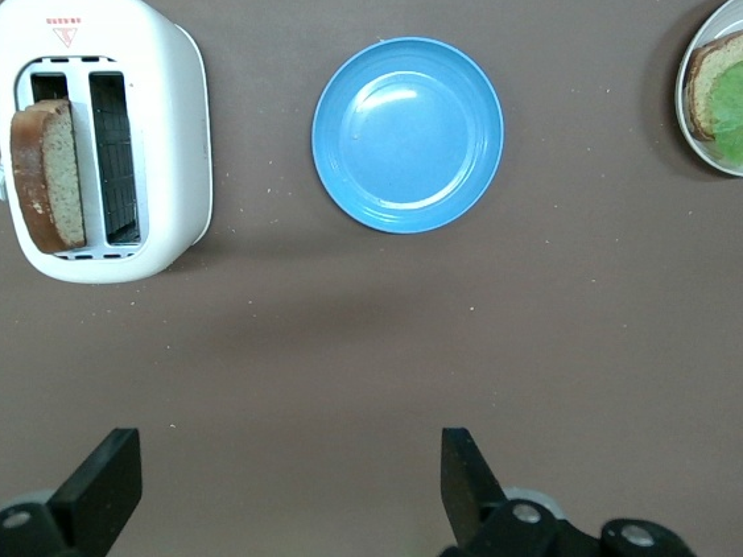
Starting from the middle of the photo, should the arm slide left or right to touch the toaster?
left
Would the toaster get closer to the centre if the camera's view shifted right?
no
